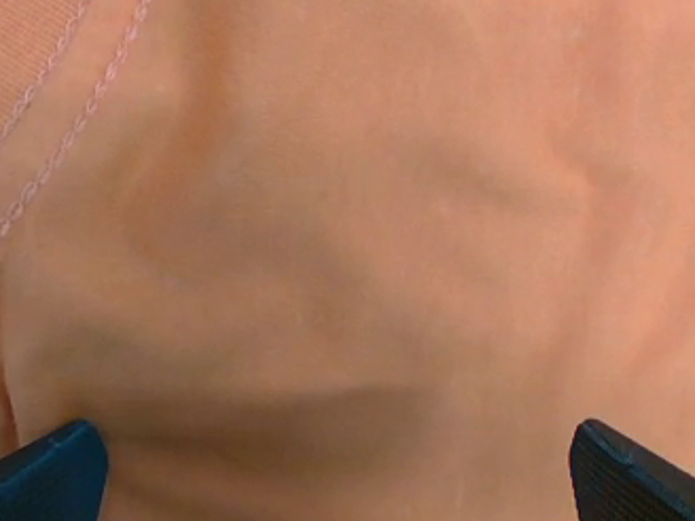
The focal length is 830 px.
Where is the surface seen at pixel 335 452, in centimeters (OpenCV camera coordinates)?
(-0.2, 4.0, 16.8)

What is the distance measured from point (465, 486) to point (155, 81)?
10.5cm

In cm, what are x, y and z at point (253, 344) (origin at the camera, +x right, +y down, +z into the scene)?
(-1.8, 1.6, 16.0)

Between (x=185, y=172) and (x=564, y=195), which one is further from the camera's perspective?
(x=564, y=195)

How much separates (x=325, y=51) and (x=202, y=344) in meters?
0.059

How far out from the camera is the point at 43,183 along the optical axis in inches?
5.69

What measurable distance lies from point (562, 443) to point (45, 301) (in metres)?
0.116

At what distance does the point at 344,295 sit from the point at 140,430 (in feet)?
0.154

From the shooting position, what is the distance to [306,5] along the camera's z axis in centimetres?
15.6

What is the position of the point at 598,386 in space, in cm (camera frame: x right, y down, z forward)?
(5.8, 2.9, 18.8)

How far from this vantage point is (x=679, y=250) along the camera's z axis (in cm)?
19.1

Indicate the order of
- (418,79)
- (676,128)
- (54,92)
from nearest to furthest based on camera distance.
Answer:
(54,92), (418,79), (676,128)

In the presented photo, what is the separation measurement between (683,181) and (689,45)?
29 millimetres

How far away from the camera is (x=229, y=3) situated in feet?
0.497

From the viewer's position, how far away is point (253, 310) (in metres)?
0.159

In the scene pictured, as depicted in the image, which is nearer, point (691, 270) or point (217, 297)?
point (217, 297)

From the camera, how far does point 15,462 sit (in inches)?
4.81

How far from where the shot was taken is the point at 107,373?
0.152 meters

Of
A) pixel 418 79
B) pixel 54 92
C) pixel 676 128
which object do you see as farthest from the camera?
pixel 676 128

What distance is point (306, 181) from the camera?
16.0 centimetres

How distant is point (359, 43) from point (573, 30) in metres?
0.047

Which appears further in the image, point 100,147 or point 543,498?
point 543,498

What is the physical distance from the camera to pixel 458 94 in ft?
0.551
